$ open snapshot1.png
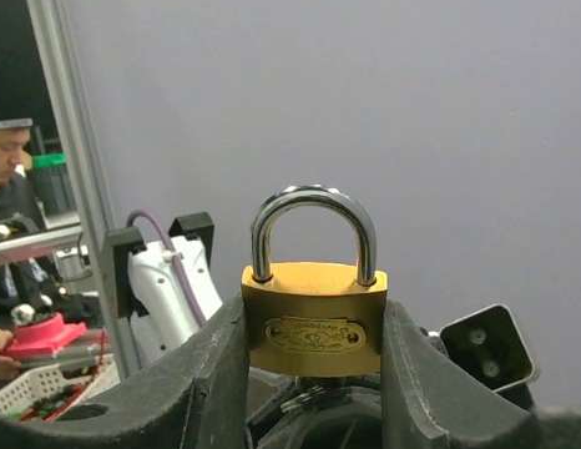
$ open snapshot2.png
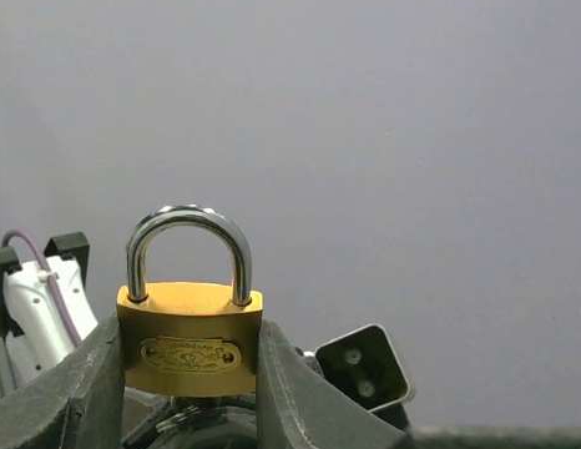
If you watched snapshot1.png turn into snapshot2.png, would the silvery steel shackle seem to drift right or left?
Left.
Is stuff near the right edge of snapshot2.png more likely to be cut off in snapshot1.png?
Yes.
